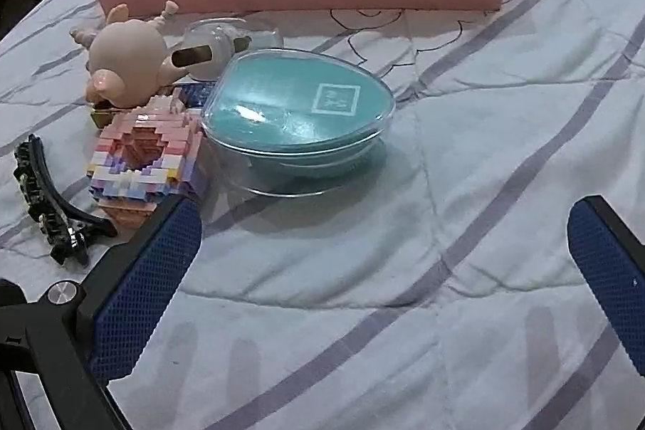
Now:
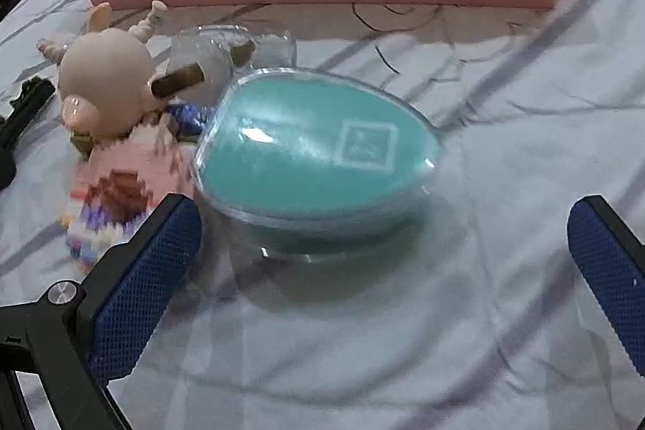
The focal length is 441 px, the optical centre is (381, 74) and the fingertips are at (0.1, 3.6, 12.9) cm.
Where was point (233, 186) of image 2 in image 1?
[231, 130]
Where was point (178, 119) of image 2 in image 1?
[187, 93]
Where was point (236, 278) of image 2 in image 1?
[232, 212]
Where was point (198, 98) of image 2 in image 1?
[205, 73]
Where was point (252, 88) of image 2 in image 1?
[248, 63]
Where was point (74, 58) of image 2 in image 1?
[104, 40]
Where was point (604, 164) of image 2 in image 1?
[532, 122]
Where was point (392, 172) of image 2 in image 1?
[355, 116]
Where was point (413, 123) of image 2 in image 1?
[373, 85]
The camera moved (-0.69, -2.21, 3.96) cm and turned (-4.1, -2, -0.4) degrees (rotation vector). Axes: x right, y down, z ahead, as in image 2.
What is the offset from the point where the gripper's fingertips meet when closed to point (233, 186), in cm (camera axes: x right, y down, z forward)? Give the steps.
Same point in image 1: (231, 130)
Lens distortion: small
Without the rotation = (231, 130) rotated by (4.1, 2, 0.4) degrees = (249, 97)
Parallax in y = 97 − 186 = -89 px
Pixels from centre = 97 − 74 = 23 px
Depth = (focal length × move down − pixels from centre × move ahead) / parallax = (441 × (-2.21) − 23 × 3.96) / (-89) = (-974.61 − 91.08) / (-89) = -1065.69 / (-89) = 12.0 cm
Right of the camera ≈ -4.3 cm
Down from the camera ≈ 3.3 cm
Offset = (right, down, depth) − fingertips = (-4.3, 3.3, 12.0) − (0.1, 3.6, 12.9) = (-4.4, -0.3, -0.9) cm
Would the fingertips close on that exact spot? maybe
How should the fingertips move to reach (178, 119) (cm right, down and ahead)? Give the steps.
Same point in image 1: (187, 93)
Lens distortion: large, but it has little effect on this depth
Without the rotation = (187, 93) rotated by (4.1, 2, 0.4) degrees = (205, 60)
Parallax in y = 60 − 119 = -59 px
Pixels from centre = 60 − 74 = -14 px
Depth = (focal length × move down − pixels from centre × move ahead) / parallax = (441 × (-2.21) − (-14) × 3.96) / (-59) = (-974.61 − (-55.44)) / (-59) = -919.17 / (-59) = 15.6 cm
Right of the camera ≈ -7.8 cm
Down from the camera ≈ 1.7 cm
Offset = (right, down, depth) − fingertips = (-7.8, 1.7, 15.6) − (0.1, 3.6, 12.9) = (-7.9, -1.9, 2.7) cm
Would the fingertips close on that exact spot? no
